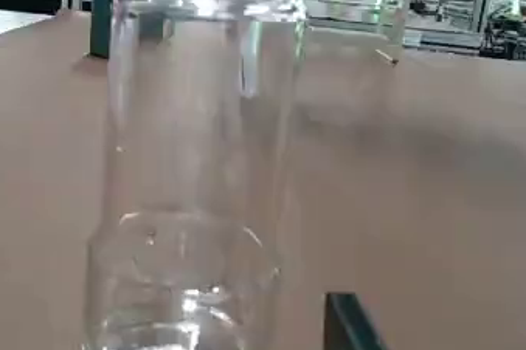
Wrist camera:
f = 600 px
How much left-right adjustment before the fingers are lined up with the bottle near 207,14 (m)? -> Estimate: 0.014 meters to the right.
